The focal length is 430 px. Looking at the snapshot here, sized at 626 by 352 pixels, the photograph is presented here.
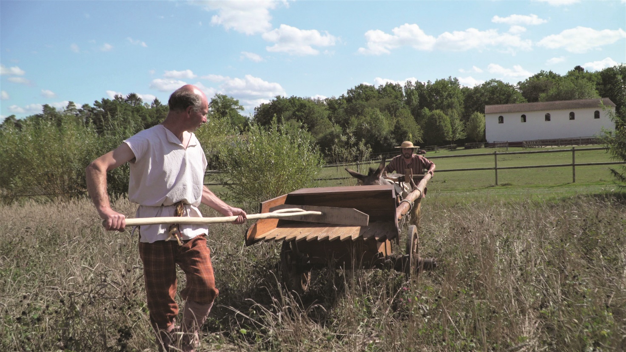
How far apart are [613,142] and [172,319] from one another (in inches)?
432

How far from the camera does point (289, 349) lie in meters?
3.11

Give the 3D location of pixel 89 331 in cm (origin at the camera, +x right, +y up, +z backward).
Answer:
(-171, -119, -326)

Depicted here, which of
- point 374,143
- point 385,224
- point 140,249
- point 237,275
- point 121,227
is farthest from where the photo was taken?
point 374,143

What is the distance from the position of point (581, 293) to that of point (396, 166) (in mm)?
4307

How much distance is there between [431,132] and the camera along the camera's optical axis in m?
67.8

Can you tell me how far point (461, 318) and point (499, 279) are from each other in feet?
2.42

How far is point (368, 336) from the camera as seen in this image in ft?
10.7

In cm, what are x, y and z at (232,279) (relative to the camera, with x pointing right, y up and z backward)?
(-90, -116, -473)

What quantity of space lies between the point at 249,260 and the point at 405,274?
191cm

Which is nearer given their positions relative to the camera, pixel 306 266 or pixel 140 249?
pixel 140 249

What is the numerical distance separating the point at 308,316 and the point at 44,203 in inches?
461

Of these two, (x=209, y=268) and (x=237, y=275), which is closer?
(x=209, y=268)

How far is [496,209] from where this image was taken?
7523 mm

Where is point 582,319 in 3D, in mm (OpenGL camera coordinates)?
(1868, -994, -2947)

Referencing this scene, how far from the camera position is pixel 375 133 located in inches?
1996

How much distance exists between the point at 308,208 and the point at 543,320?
2035 millimetres

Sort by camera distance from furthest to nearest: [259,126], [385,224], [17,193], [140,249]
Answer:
[17,193]
[259,126]
[385,224]
[140,249]

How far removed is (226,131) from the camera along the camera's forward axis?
11.7 m

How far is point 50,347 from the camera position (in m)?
3.06

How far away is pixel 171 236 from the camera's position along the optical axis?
9.21ft

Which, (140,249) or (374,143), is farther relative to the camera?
(374,143)

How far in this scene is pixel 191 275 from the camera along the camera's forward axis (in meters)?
2.94
